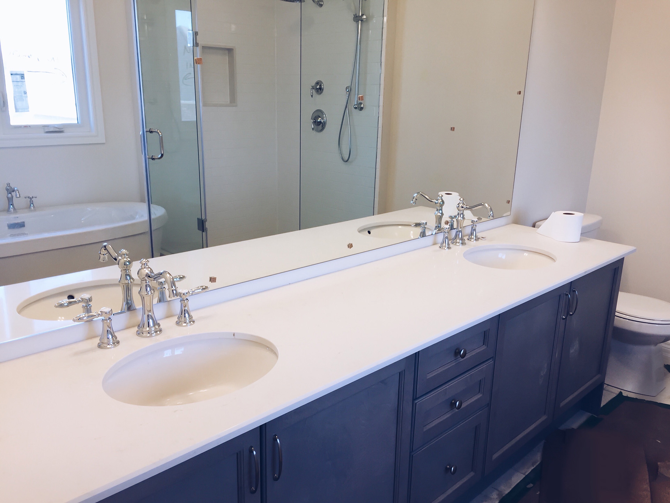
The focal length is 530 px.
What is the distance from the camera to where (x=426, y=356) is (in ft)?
5.03

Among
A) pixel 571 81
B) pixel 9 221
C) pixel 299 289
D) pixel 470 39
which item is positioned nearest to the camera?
pixel 9 221

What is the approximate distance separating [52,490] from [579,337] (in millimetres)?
2146

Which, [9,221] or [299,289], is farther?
[299,289]

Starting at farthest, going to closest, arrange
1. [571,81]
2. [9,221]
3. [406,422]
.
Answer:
1. [571,81]
2. [406,422]
3. [9,221]

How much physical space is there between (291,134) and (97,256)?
68 cm

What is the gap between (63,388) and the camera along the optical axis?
46.4 inches

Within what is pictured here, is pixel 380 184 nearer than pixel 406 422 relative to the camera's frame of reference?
No

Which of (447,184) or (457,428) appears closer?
(457,428)

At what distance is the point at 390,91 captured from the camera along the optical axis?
2.00 metres

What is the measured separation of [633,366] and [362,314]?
1999mm

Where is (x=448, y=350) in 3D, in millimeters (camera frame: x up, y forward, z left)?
(-302, 1619, -346)

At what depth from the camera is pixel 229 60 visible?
1.45 metres

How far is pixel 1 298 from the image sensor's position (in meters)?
1.25

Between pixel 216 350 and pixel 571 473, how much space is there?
5.31 feet

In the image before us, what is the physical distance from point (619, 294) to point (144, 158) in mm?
2669

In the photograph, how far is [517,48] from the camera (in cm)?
253

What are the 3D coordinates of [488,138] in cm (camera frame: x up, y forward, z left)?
(54, 253, -73)

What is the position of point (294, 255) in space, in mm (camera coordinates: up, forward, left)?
(-14, 1850, 141)

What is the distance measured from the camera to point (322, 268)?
1.97 m

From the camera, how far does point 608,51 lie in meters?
3.17

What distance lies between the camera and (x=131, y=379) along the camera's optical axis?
4.38ft

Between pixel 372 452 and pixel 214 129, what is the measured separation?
989mm
